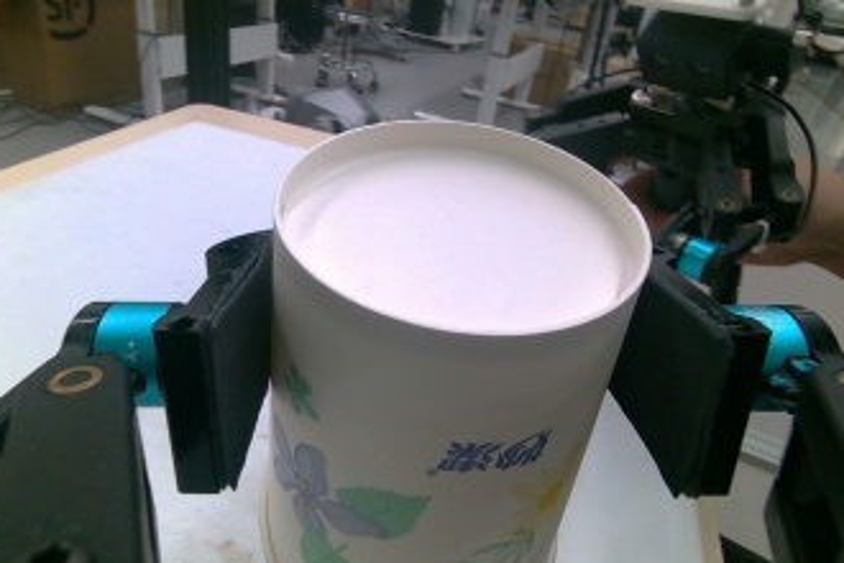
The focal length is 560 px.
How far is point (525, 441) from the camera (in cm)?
8.1
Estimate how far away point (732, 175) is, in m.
0.218
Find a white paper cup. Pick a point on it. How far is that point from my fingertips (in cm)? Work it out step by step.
Where the fingertips would meet: at (431, 302), depth ≈ 11.4 cm
White paper cup: at (464, 246), depth ≈ 8.8 cm
Ahead = object depth − fingertip depth = 8.8 − 11.4 = -2.6 cm
Right of the fingertips ≈ 0.3 cm
Down from the fingertips ≈ -1.0 cm
Straight-line distance = √(ahead² + right² + down²) = √((-2.6)² + 0.3² + (-1.0)²) = 2.8 cm
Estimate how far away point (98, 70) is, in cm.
235.8
